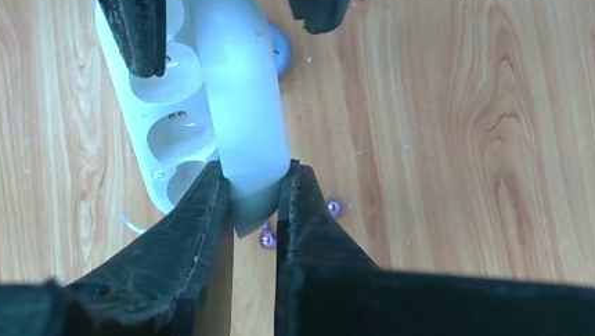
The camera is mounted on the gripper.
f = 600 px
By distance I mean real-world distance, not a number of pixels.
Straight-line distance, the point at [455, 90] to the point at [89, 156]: 26 centimeters.
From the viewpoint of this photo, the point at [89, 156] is 40 centimeters away.
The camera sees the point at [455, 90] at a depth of 42 centimeters.
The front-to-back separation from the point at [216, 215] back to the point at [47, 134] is 29 centimeters.
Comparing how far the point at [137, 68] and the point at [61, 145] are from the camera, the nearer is the point at [137, 68].
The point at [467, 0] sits 42 centimeters from the camera.
